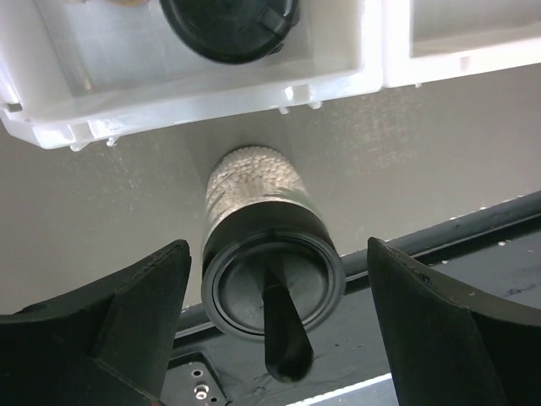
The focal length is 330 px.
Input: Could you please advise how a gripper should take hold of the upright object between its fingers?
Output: Close the fingers gently around the sides of its cylindrical body, keeping clear of the black piece that sticks out from its top.
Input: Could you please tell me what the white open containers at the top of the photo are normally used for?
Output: They are normally used for holding and sorting small items.
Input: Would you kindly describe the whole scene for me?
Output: Two black gripper fingers reach in from the bottom corners, on either side of a cylindrical object with a silvery textured body and a black top with a protruding black piece. It stands on a grey surface next to a dark raised edge. Above it are white open containers, one of which holds a round black object.
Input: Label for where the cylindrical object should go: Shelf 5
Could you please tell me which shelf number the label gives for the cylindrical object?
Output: Shelf 5
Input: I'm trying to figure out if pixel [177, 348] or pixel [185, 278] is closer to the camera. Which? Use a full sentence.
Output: Looking at pixel [177, 348] and pixel [185, 278], the camera sits closer to pixel [185, 278].
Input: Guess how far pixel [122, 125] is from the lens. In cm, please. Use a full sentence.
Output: In camera coordinates, pixel [122, 125] has a depth of 13.1 centimeters.
